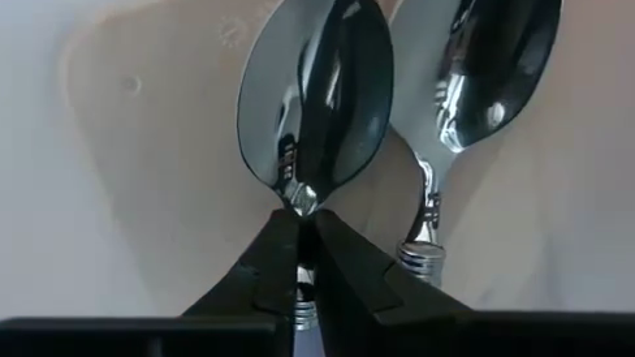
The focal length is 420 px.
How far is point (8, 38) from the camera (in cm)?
9.9
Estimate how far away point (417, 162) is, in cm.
10.4
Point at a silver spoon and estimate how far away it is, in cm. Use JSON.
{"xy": [476, 14], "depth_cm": 9.1}
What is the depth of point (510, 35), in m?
0.091
